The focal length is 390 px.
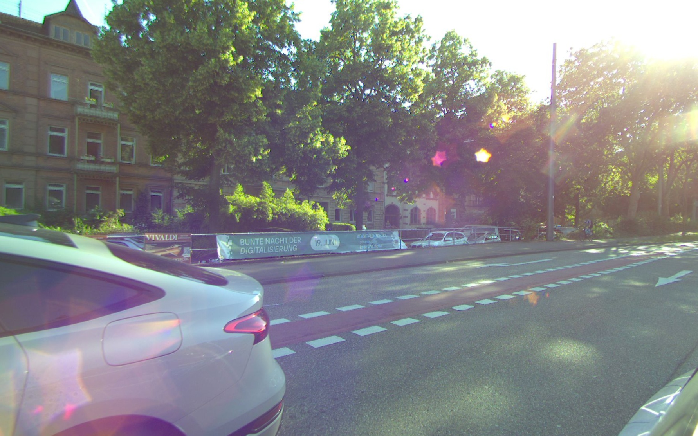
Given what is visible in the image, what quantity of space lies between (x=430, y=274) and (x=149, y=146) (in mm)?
16299

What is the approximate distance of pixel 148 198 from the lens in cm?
2946

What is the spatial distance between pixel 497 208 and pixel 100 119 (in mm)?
37397

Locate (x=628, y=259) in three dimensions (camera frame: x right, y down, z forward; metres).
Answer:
(10.41, 1.48, 14.65)

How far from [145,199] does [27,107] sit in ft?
29.3

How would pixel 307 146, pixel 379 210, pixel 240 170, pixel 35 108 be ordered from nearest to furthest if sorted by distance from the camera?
pixel 240 170
pixel 307 146
pixel 35 108
pixel 379 210

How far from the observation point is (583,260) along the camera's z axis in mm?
14357

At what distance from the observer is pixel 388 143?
23739 mm

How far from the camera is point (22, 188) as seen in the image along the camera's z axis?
2454 cm

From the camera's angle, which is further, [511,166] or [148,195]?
[511,166]

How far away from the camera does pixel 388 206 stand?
48.7 meters

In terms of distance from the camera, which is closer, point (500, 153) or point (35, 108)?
point (35, 108)

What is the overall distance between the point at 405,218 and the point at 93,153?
3431cm

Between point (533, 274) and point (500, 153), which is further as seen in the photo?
point (500, 153)

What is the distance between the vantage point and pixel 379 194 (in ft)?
155

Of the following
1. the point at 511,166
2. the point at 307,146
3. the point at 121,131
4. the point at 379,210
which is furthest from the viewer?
the point at 379,210

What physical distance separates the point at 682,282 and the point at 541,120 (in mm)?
28306

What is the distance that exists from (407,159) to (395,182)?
1630 millimetres

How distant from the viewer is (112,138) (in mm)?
27757

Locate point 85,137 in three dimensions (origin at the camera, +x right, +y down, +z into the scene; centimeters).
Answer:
(-1838, -542, 2679)

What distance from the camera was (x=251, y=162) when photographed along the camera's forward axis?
1486cm

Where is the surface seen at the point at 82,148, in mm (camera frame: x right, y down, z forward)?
(-18435, -4591, 26528)

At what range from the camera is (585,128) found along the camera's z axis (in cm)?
3573
